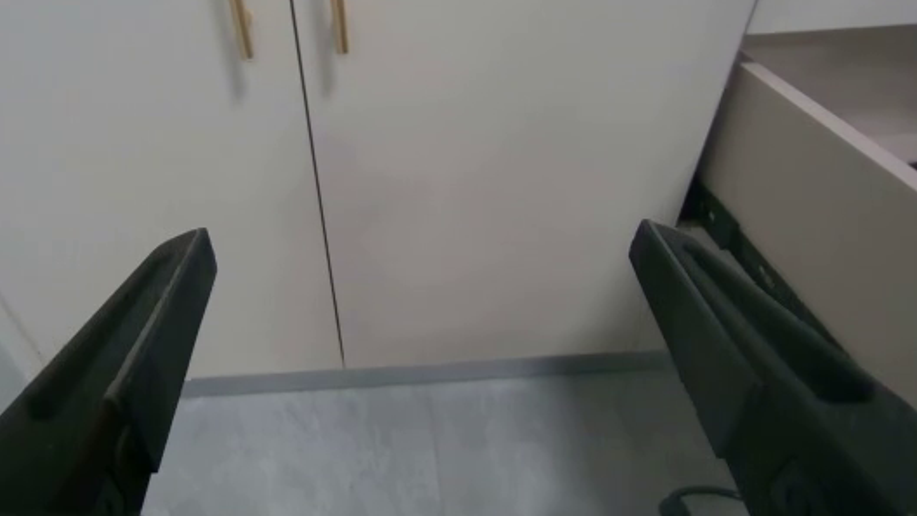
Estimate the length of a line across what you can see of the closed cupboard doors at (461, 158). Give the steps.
Real size ≈ 40.4 cm
Edge pixels: (316, 158), (697, 158)
Size in the image = 697 − 316 = 381 px
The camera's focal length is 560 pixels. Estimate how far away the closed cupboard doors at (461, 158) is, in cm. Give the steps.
Distance = focal length × real size / size in the image = 560 × 40.4 / 381 = 59.4 cm
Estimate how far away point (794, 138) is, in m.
0.492
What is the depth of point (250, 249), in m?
0.641
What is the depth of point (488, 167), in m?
0.591
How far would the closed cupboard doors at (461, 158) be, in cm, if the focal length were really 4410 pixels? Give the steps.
Distance = focal length × real size / size in the image = 4410 × 40.4 / 381 = 467.6 cm
